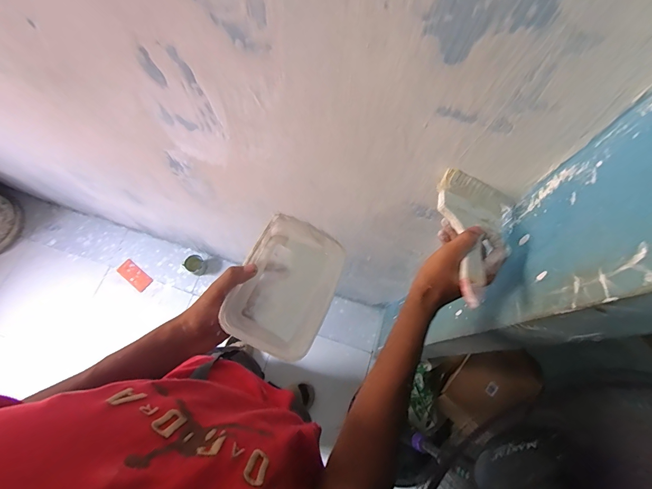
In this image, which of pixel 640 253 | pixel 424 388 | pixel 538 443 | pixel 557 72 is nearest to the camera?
pixel 640 253

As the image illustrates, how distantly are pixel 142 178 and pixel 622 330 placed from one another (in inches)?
47.76

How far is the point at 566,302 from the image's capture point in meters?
0.329

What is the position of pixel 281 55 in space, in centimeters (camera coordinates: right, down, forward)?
(-5.0, -21.1, 38.7)

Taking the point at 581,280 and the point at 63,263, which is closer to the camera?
the point at 581,280

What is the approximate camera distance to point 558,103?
0.337 meters

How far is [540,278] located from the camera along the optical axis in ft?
1.263

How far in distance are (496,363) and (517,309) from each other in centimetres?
92.2

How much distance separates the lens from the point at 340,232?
0.782 m

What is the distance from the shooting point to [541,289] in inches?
14.79

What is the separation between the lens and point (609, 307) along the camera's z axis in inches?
11.27

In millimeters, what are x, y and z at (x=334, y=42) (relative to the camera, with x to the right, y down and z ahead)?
(9, -208, 357)

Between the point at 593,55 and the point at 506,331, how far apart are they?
0.310 meters

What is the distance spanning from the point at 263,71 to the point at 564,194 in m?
0.374

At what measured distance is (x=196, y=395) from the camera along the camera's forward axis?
0.358m

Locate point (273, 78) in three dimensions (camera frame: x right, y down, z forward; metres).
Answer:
(-0.064, -0.202, 0.424)

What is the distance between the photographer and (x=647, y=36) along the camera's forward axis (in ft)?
0.855

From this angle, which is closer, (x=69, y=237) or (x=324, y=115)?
(x=324, y=115)

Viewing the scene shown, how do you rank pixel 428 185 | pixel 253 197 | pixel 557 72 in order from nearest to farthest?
pixel 557 72, pixel 428 185, pixel 253 197

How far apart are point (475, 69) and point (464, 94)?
1.30 inches

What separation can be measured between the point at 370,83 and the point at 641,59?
0.773ft

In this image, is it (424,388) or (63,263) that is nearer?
(424,388)

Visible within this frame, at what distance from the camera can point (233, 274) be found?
1.300 feet
